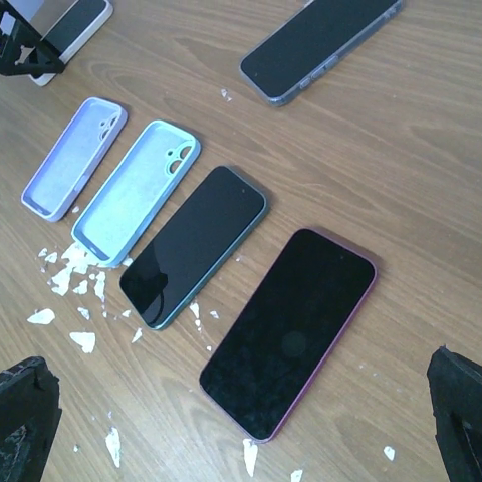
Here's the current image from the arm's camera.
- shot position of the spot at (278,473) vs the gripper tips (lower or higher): Lower
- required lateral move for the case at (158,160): Left
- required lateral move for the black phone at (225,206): Left
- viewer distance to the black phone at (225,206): 33.6 cm
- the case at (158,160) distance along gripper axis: 32.1 cm
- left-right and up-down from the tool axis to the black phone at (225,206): 1.4 cm to the left / 4.9 cm down
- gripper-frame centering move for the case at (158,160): 8.5 cm to the left / 2.9 cm down
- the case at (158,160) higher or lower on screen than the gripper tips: Higher
